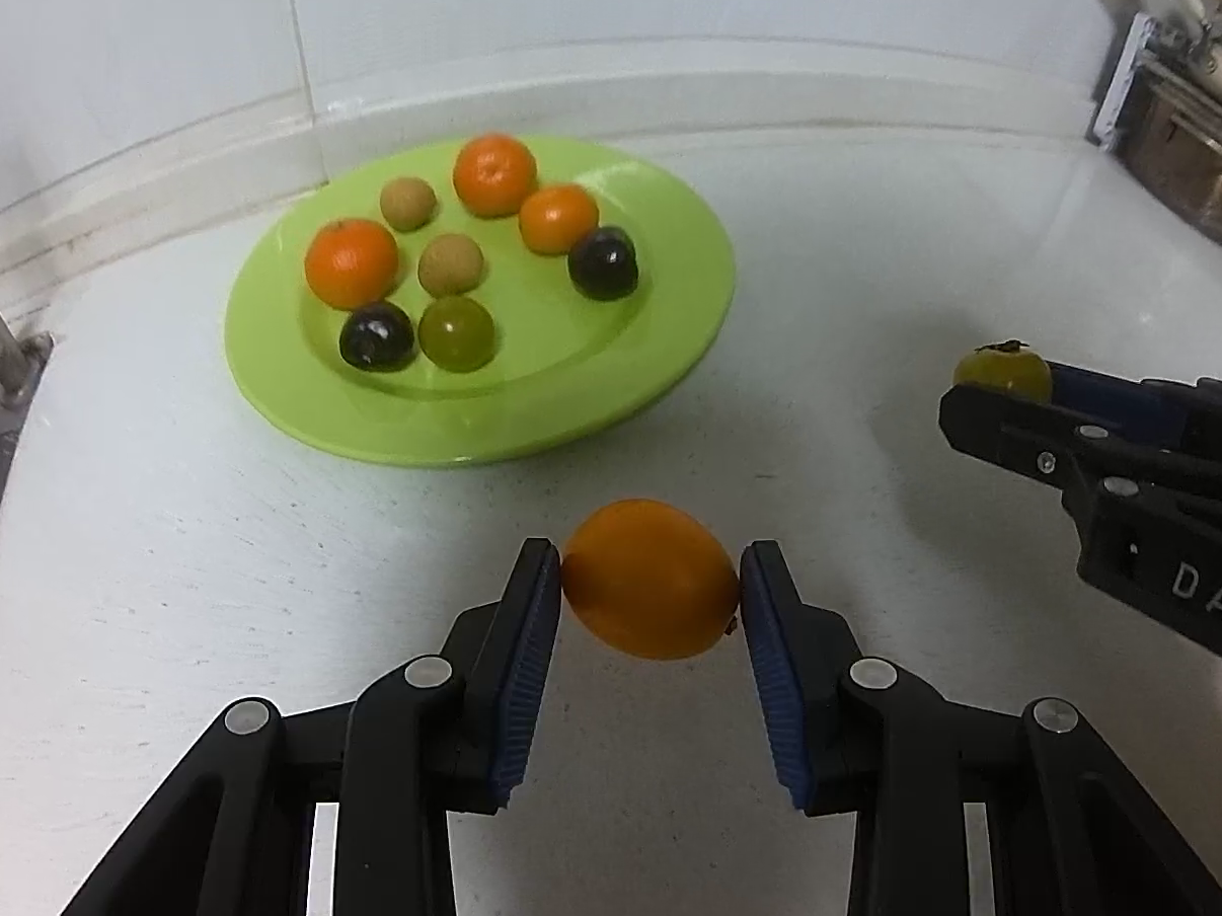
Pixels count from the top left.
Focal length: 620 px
What's the actual width across the smooth orange oval fruit, in cm? Leave out the unit.
3.6

Between the dark calyx and the white speckled tabletop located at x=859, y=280, which is further from where the shot was taken?
white speckled tabletop

Which of the smooth orange oval fruit and the round lime-green plastic plate is the camera farther from?
round lime-green plastic plate

